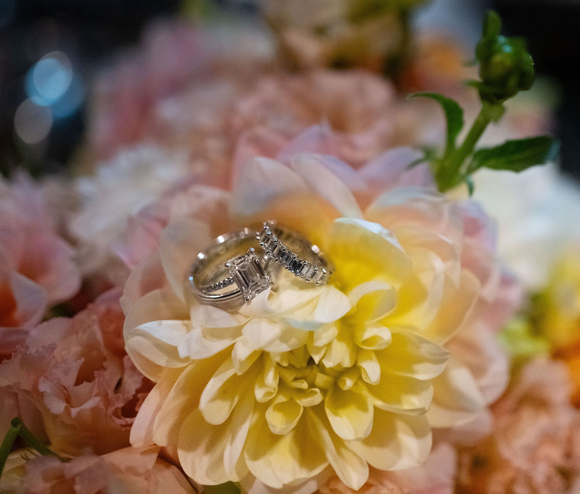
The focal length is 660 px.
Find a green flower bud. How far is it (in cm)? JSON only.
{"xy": [502, 64], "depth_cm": 16.2}
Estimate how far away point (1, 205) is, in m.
0.185
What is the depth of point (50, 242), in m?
0.190
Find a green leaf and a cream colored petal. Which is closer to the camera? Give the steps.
Green leaf: at (515, 154), depth: about 17.6 cm
Cream colored petal: at (300, 305), depth: about 15.5 cm
Comparison: 15.5 < 17.6
Closer: cream colored petal
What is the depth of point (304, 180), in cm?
16.4
